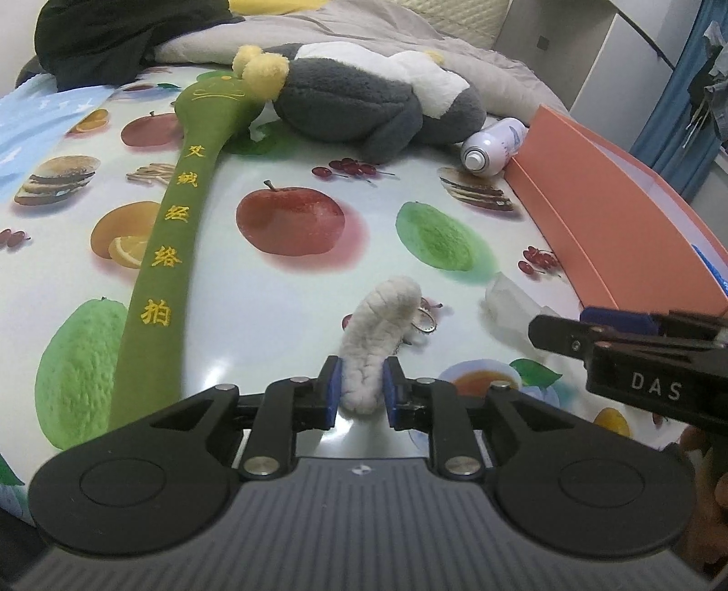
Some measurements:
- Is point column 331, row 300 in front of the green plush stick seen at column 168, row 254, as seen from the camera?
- no
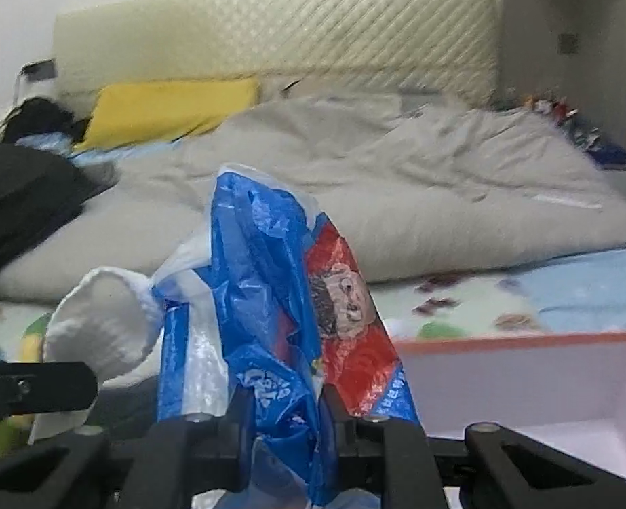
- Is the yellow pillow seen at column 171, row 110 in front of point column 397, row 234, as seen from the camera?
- no
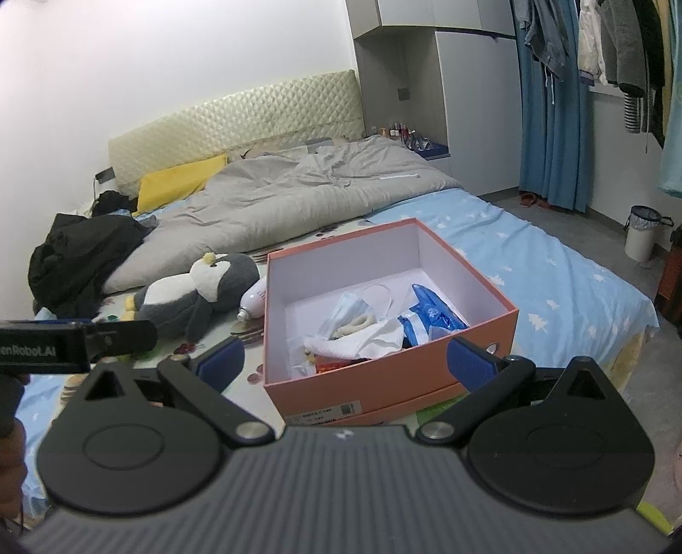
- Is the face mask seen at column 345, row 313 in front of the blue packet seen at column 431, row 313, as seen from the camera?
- no
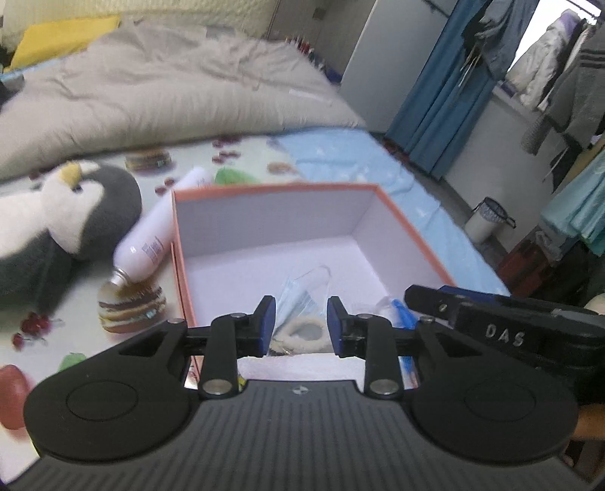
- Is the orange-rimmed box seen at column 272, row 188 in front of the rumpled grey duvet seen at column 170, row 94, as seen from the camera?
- yes
